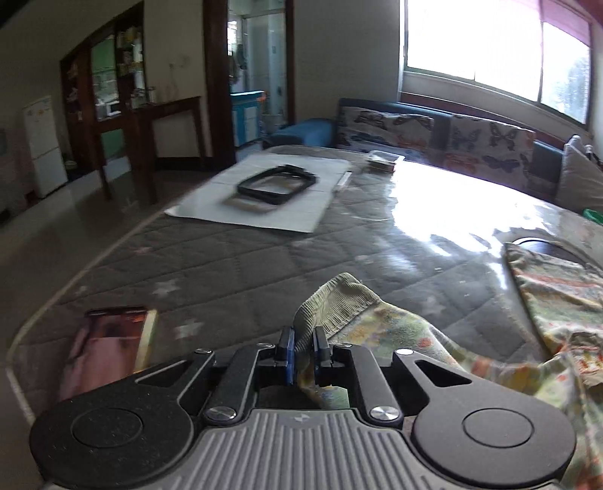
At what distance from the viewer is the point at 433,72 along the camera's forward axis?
6.146ft

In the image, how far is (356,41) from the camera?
1445 millimetres

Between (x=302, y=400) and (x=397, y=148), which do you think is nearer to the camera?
(x=302, y=400)

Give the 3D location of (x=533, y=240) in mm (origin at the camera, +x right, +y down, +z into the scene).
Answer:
(337, -36, 307)

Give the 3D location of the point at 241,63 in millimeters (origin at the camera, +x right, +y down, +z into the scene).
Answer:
(-854, -2790, 3077)

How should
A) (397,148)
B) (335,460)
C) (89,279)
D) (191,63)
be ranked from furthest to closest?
(191,63) → (397,148) → (89,279) → (335,460)

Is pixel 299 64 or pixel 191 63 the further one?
pixel 191 63

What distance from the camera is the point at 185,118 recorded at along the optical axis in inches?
87.18

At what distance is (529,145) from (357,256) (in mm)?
1834

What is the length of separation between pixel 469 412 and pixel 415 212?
0.335m

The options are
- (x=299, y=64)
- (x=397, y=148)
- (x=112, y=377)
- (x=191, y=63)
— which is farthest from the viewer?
(x=191, y=63)

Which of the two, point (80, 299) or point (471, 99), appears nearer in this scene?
point (80, 299)

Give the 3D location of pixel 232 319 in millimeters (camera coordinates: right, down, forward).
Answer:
(-55, 42, 208)

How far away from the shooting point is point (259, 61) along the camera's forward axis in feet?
10.362

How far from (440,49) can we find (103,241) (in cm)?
318.4

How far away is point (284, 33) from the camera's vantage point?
1.546 metres

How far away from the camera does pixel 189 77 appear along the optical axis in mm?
1962

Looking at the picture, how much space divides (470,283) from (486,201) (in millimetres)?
263

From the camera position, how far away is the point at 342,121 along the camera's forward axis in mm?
1632

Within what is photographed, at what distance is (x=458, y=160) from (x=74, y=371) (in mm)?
1874

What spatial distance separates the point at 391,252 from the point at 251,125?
338.7cm

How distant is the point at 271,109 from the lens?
336.4 cm

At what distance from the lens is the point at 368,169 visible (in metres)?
0.486
